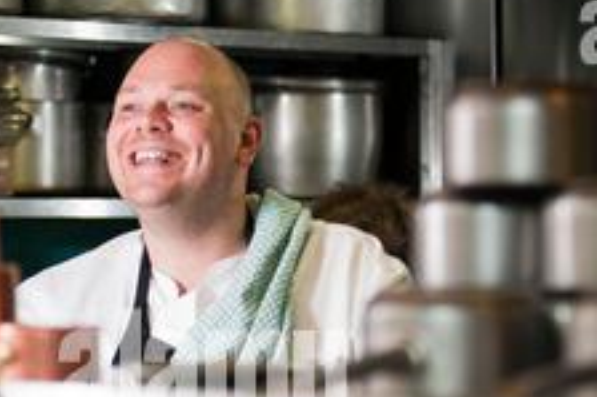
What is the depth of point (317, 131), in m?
5.01
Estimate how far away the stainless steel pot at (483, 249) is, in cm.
176.7
